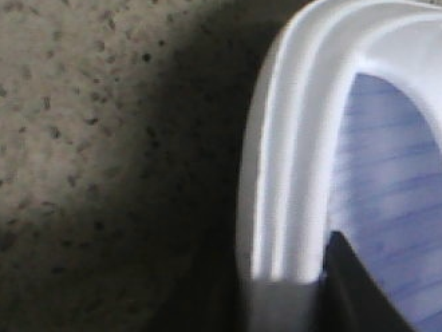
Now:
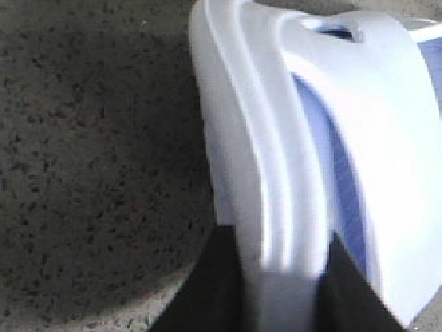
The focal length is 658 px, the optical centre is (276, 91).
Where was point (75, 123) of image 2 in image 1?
hidden
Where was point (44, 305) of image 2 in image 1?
hidden
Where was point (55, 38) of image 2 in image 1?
out of view
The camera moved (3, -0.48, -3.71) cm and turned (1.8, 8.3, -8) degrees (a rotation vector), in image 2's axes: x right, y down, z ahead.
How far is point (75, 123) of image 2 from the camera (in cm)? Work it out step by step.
Same point in image 1: hidden, so can't triangulate
Depth by eye ≈ 18.9 cm
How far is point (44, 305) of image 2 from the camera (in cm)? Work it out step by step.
Same point in image 1: hidden, so can't triangulate
Depth by eye ≈ 17.8 cm
